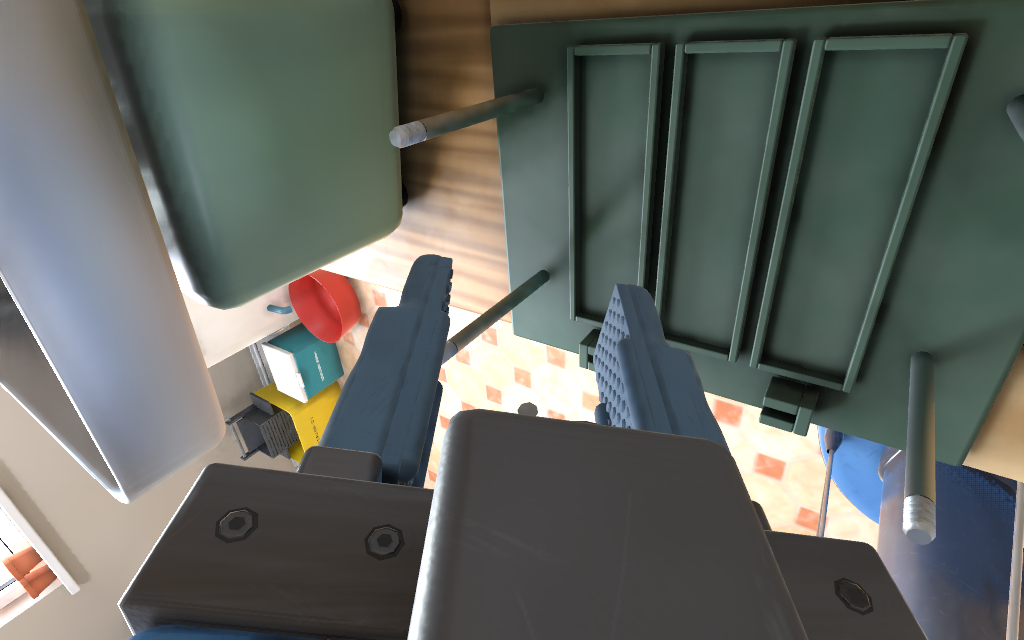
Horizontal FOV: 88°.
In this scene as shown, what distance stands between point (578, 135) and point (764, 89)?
3.45 inches

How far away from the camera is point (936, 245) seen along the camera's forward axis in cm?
21.0

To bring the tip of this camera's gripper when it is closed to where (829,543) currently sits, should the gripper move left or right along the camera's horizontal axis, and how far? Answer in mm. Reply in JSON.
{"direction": "right", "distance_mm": 41}

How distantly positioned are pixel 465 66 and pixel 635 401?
27.9 centimetres

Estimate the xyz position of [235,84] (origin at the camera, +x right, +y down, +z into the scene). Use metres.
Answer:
(-0.130, -0.111, 0.250)

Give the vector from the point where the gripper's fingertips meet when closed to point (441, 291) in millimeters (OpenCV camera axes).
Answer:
(-22, -4, -25)

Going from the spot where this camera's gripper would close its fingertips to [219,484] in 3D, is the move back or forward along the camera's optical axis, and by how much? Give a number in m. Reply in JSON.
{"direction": "back", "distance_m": 0.090}

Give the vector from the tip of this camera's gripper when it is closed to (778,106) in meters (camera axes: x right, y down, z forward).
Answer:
(0.102, -0.083, 0.054)

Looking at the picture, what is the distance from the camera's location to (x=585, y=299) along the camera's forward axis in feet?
1.048

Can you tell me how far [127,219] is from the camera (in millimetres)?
187

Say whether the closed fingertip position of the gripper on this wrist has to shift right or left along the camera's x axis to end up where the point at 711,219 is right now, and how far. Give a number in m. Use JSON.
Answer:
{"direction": "right", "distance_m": 0.092}

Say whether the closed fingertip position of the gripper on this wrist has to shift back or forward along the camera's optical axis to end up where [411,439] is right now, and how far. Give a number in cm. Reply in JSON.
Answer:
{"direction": "back", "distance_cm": 6.5}

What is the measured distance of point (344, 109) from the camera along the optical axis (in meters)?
0.307

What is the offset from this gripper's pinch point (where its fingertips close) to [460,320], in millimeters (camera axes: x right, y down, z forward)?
(-176, 5, 1610)

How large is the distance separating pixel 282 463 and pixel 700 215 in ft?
9.748

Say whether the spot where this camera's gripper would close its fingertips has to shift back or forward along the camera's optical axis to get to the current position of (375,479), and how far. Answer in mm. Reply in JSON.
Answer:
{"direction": "back", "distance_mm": 75}

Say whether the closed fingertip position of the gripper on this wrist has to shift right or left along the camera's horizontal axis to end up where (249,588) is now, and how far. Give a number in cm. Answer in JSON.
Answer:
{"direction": "left", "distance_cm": 3.3}

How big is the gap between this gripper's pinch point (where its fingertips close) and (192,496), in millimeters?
105

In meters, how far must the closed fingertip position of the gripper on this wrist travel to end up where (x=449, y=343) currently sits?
0.110

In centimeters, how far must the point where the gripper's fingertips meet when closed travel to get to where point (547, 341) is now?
19.7
